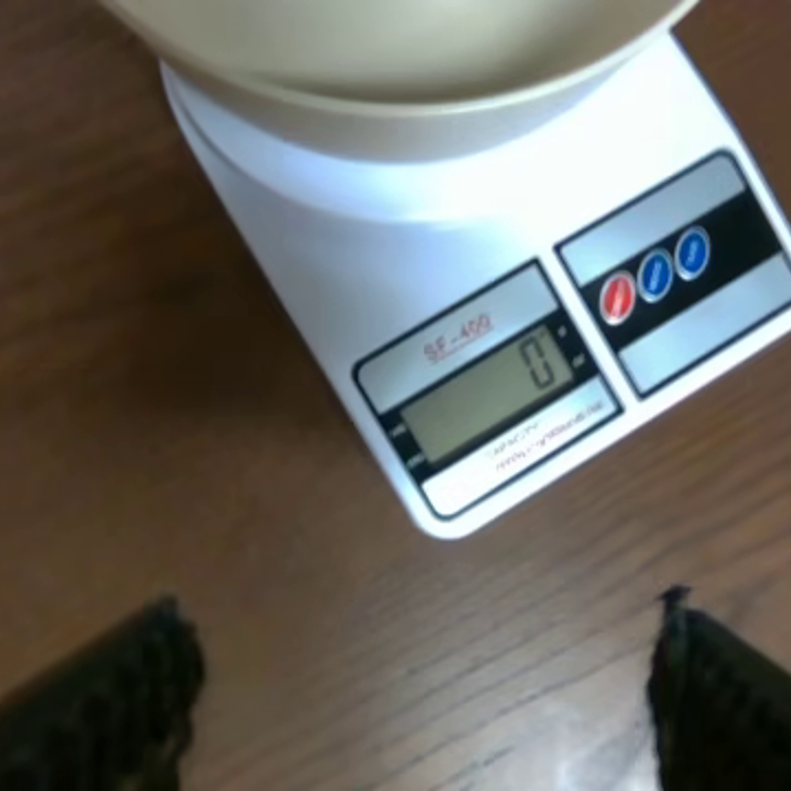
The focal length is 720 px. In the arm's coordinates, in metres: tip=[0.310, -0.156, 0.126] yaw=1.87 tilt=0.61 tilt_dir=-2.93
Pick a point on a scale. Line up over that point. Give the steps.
Scale: pixel (528, 284)
Going straight down, the gripper lands at: (401, 564)
Offset right in the picture ≈ 0.037 m
Offset up in the picture ≈ 0.086 m
Picture right, in the arm's axes = (cos(yaw), sin(yaw)) = (cos(1.87), sin(1.87)) = (-0.295, 0.956)
Picture up, in the arm's axes = (-sin(yaw), cos(yaw)) = (-0.956, -0.295)
Move = offset right × picture right + offset up × picture up = 0.037 × (-0.295, 0.956) + 0.086 × (-0.956, -0.295) = (-0.093, 0.010) m
Goal = tip + move = (0.310, -0.156) + (-0.093, 0.010) = (0.217, -0.146) m
Length of the move = √((-0.093)² + 0.010²) = 0.094 m
Lined up before the move (within 0.02 m)? 0.094 ≥ 0.02, so no
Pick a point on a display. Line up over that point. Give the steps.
Display: pixel (519, 374)
Going straight down, the gripper lands at: (401, 564)
Offset right in the picture ≈ 0.035 m
Offset up in the picture ≈ 0.058 m
Picture right, in the arm's axes = (cos(yaw), sin(yaw)) = (cos(1.87), sin(1.87)) = (-0.295, 0.956)
Picture up, in the arm's axes = (-sin(yaw), cos(yaw)) = (-0.956, -0.295)
Move = offset right × picture right + offset up × picture up = 0.035 × (-0.295, 0.956) + 0.058 × (-0.956, -0.295) = (-0.066, 0.016) m
Goal = tip + move = (0.310, -0.156) + (-0.066, 0.016) = (0.244, -0.140) m
Length of the move = √((-0.066)² + 0.016²) = 0.068 m
Lined up before the move (within 0.02 m)? 0.068 ≥ 0.02, so no
